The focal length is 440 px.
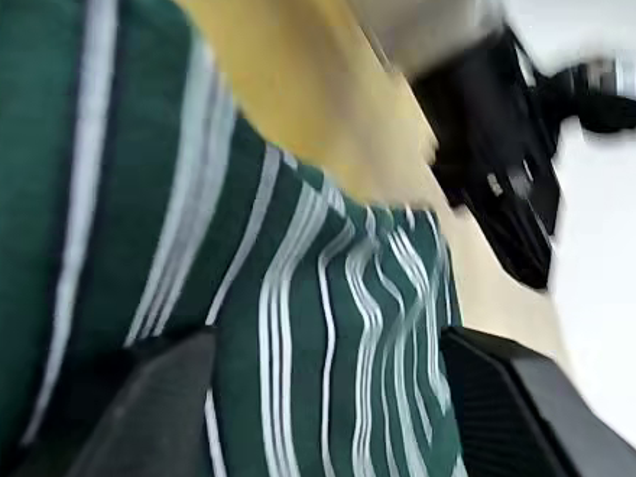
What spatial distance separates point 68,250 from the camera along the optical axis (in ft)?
0.281

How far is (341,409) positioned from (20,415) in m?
0.105

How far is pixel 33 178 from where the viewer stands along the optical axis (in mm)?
87

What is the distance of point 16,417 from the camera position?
7.1 cm

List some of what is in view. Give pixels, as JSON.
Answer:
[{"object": "striped cloth", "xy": [294, 295]}]

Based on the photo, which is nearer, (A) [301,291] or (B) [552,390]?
(B) [552,390]

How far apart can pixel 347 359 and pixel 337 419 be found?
2.3cm

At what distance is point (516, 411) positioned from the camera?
0.065 metres

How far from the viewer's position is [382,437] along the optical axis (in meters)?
0.171

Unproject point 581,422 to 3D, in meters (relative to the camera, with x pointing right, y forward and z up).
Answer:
(0.037, 0.061, -0.026)

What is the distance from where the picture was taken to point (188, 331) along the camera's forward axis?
8.9 centimetres

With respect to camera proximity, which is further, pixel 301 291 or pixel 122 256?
pixel 301 291

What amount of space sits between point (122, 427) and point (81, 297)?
0.114ft

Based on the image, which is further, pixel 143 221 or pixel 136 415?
pixel 143 221

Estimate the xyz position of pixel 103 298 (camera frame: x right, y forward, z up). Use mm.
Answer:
(-44, 87, -12)

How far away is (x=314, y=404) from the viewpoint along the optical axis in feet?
0.453

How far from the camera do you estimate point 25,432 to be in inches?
2.79
